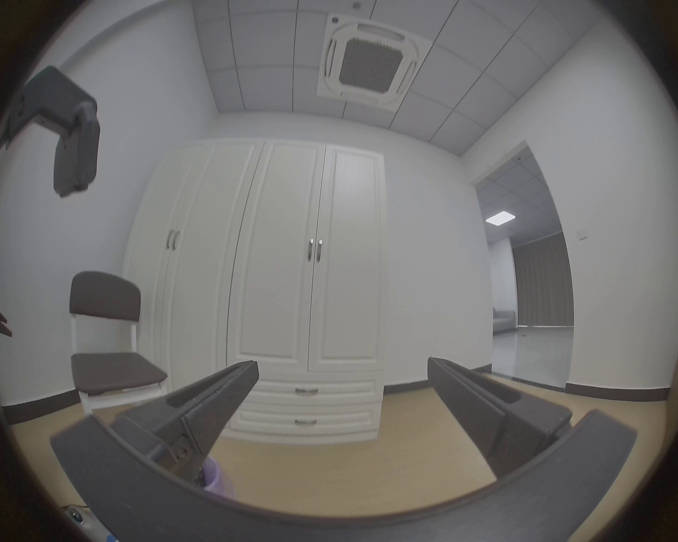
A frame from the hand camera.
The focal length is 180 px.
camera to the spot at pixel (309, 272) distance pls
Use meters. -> Maybe 0.894 meters.
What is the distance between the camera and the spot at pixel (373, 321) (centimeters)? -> Roughly 90.8 centimeters from the viewpoint.
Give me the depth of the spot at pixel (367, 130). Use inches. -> Roughly 74.2 inches.
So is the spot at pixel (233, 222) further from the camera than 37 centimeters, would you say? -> yes
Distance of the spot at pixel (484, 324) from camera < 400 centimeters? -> yes
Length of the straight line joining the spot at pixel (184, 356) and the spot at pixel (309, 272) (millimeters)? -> approx 789 millimeters
